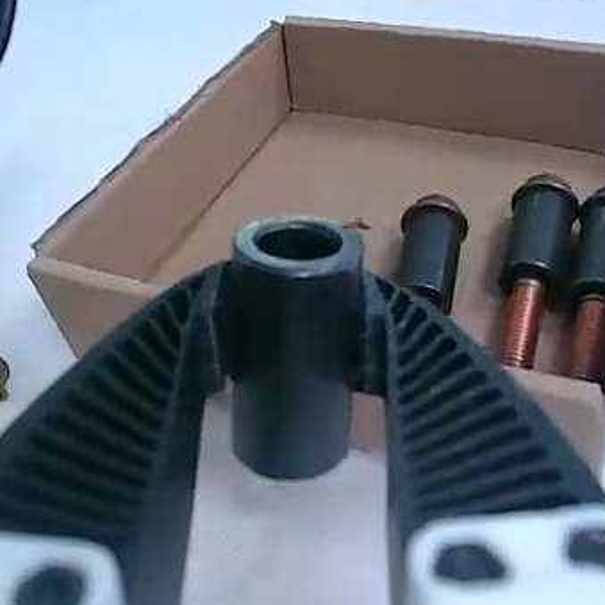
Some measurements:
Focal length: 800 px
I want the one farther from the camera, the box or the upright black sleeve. The box.
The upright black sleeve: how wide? 2.0 centimeters.
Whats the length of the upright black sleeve 4.1 centimeters.
